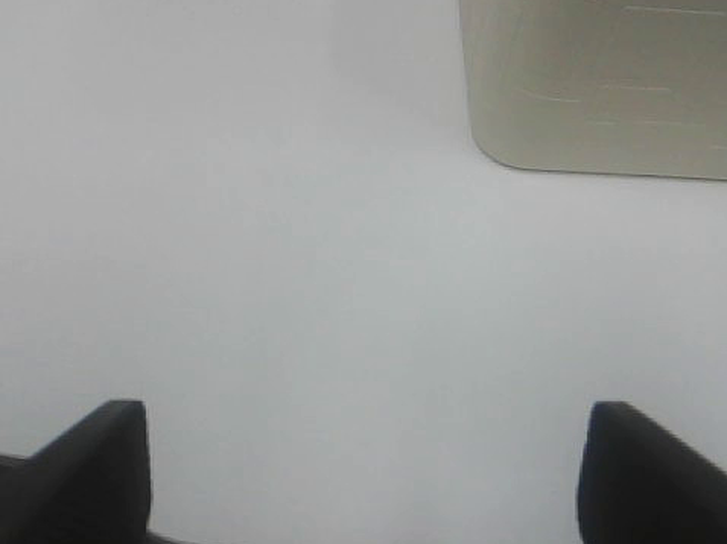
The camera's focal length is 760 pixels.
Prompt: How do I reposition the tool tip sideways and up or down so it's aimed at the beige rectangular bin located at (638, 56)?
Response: I'd say 0.139 metres to the right and 0.031 metres up.

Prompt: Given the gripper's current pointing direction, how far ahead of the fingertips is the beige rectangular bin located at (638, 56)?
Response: Still 0.280 metres.

